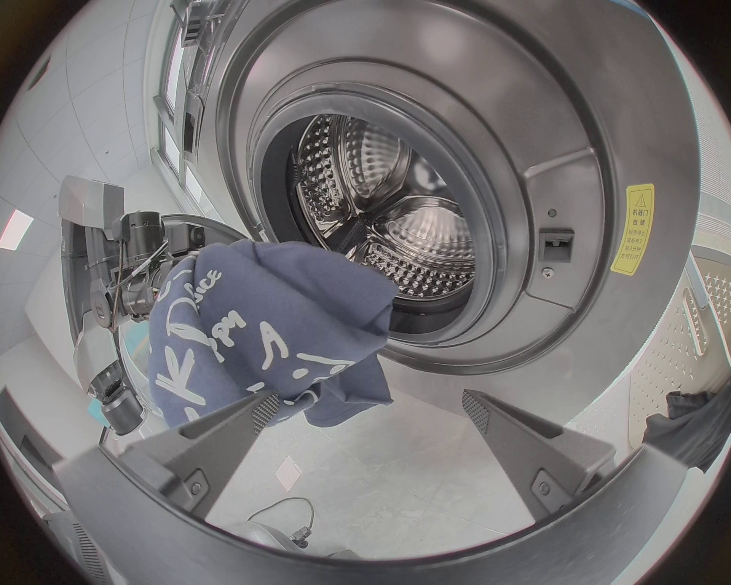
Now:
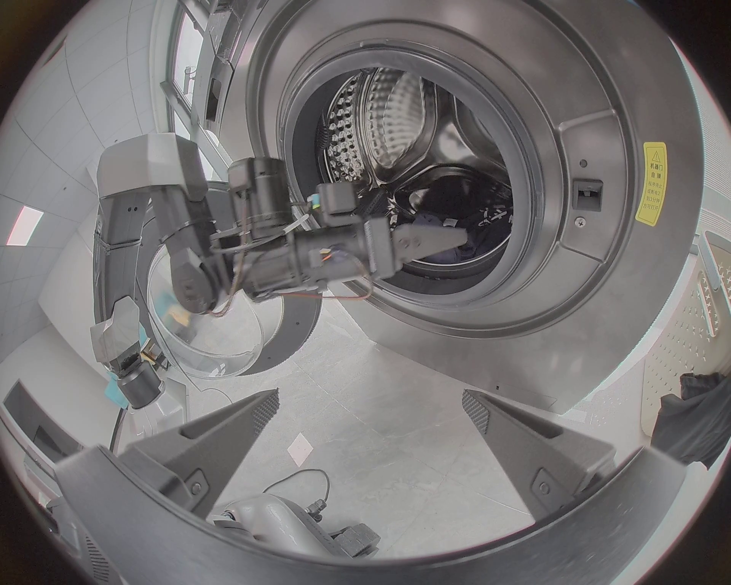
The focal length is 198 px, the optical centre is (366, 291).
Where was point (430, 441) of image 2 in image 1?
[413, 470]
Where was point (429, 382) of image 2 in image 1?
[411, 410]
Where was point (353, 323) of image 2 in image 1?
hidden
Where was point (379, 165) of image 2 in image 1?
[358, 194]
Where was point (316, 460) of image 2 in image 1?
[300, 489]
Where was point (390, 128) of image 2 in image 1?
[369, 157]
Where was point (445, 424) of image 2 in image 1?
[428, 452]
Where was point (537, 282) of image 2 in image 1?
[505, 326]
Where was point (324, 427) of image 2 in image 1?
[307, 455]
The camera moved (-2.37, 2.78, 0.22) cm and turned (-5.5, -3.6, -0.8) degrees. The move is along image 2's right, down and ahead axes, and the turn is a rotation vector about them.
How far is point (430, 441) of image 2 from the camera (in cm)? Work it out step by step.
Same point in image 1: (413, 470)
Lens distortion: too large to triangulate
Estimated depth: about 38.4 cm
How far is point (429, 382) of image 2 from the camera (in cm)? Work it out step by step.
Same point in image 1: (411, 410)
Lens distortion: too large to triangulate
Estimated depth: about 49.6 cm
